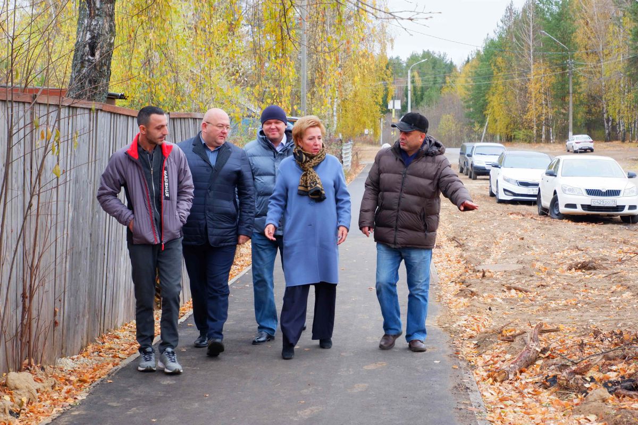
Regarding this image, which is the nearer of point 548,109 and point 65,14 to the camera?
point 65,14

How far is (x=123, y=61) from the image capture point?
34.7ft

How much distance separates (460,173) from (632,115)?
102 ft

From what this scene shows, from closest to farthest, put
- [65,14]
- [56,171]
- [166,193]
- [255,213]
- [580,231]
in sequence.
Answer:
[56,171], [166,193], [255,213], [65,14], [580,231]

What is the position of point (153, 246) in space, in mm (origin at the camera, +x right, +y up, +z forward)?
(-1258, -261, 5590)

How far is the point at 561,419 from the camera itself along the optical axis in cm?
458

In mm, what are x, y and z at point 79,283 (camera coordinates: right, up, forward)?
(-1952, -583, 5980)

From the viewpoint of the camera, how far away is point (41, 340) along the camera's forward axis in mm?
5336

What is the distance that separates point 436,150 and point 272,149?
4.97ft

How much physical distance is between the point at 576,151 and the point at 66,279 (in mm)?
58123

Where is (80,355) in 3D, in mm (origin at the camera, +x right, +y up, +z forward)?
(-1943, -1165, 5965)

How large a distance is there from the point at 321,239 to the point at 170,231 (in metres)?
1.27

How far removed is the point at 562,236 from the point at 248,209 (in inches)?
352

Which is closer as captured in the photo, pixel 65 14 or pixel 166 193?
pixel 166 193

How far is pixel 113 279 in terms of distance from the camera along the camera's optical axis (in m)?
6.83

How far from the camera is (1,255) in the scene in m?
4.77

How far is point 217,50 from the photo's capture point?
468 inches

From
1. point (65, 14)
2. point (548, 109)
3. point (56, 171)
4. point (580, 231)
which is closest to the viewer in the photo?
point (56, 171)

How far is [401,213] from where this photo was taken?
6262 mm

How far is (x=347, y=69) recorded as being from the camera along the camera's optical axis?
30.1 m

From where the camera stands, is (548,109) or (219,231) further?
(548,109)

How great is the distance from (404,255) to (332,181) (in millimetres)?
926

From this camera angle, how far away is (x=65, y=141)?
5.53m
